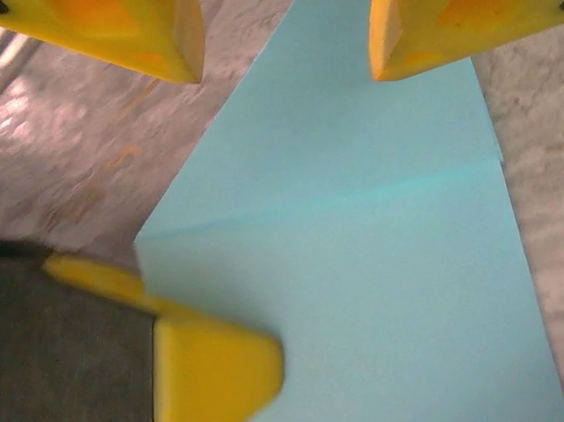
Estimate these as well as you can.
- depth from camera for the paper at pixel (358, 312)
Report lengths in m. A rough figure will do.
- 0.13m
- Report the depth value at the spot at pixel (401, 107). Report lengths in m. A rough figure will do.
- 0.13m
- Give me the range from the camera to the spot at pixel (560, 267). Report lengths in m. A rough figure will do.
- 0.12m
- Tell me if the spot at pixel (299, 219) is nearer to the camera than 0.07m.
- Nope
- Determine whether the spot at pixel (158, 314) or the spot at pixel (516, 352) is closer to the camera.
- The spot at pixel (158, 314)
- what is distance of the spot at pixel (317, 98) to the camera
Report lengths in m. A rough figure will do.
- 0.13m
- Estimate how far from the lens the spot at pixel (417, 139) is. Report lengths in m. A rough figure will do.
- 0.13m
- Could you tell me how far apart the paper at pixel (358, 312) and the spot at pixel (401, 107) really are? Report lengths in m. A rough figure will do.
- 0.06m
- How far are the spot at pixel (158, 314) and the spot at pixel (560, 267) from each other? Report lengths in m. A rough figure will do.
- 0.10m
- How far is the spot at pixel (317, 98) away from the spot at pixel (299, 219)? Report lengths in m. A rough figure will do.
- 0.04m
